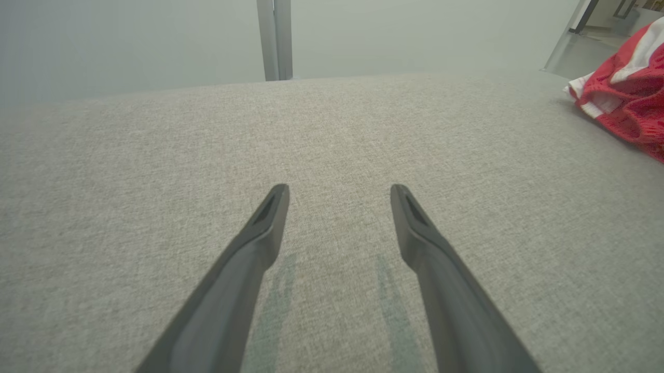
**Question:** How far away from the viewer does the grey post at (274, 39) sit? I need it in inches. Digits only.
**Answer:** 22.5

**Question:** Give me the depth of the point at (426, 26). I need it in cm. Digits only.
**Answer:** 67.3

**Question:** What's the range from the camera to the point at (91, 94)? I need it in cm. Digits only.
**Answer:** 49.6

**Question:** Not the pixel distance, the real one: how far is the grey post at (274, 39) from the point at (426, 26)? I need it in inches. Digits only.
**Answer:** 15.9

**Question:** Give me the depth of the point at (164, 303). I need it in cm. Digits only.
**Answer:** 10.7

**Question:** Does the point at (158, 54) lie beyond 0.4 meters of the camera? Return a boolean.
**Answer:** True

